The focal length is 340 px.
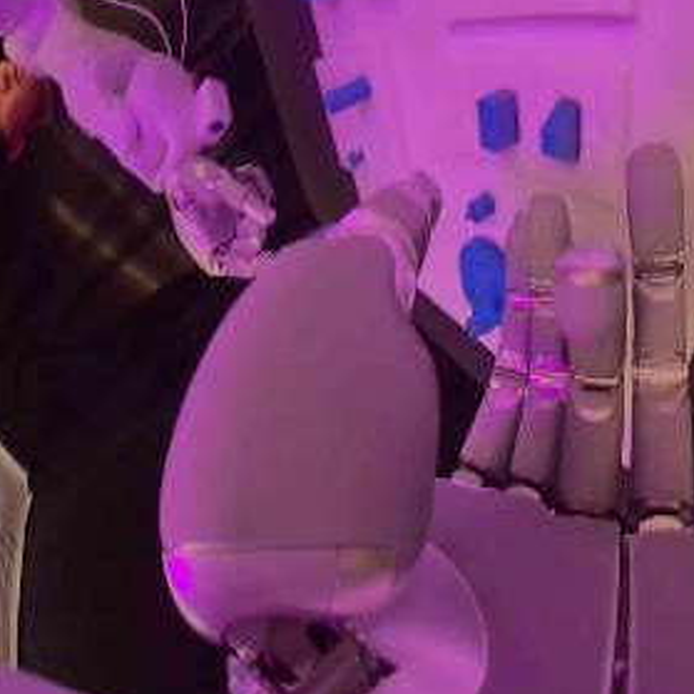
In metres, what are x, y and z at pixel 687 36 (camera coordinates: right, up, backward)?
(0.110, 0.084, -0.050)

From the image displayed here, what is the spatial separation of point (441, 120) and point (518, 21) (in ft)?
0.295

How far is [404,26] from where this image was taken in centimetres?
18.3

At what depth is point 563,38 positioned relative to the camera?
0.313ft

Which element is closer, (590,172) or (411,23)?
(590,172)

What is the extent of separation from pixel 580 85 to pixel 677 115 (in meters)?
0.043

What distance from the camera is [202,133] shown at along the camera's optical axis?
33.1 cm

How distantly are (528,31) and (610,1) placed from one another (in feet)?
0.153

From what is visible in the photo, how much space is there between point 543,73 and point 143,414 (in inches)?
46.05

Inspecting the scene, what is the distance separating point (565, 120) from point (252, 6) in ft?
2.068

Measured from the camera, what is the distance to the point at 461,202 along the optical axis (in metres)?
0.225

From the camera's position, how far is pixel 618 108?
8.7 cm

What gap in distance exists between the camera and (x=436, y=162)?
227 millimetres

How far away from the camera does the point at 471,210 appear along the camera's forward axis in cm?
19.6

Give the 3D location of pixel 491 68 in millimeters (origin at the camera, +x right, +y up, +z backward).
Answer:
(70, 117, -138)

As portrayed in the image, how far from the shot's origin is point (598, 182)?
0.112m

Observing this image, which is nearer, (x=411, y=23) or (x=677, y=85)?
(x=677, y=85)

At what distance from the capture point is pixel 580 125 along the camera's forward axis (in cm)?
10.6

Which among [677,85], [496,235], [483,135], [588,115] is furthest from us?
[496,235]

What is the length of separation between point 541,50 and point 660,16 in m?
0.058

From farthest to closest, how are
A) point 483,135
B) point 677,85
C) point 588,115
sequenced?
point 483,135 → point 588,115 → point 677,85

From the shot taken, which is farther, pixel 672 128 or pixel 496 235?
pixel 496 235

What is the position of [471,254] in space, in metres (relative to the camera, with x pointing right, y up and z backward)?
(0.090, 0.054, -0.229)
